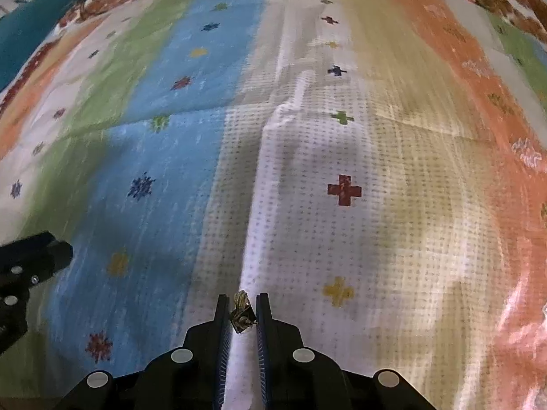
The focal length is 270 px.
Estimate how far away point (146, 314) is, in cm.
15.1
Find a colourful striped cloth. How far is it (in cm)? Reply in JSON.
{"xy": [403, 224], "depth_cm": 13.6}
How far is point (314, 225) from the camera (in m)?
0.148
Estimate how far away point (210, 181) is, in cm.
17.2
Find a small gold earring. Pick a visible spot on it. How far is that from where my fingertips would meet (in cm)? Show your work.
Where the fingertips would meet: at (248, 314), depth ≈ 12.9 cm
Small gold earring: at (241, 313), depth ≈ 12.2 cm
Ahead = object depth - fingertip depth = 12.2 - 12.9 = -0.7 cm
Right of the fingertips ≈ -0.3 cm
Down from the fingertips ≈ -0.3 cm
Distance = sqrt(ahead^2 + right^2 + down^2) = sqrt((-0.7)^2 + (-0.3)^2 + (-0.3)^2) = 0.8 cm
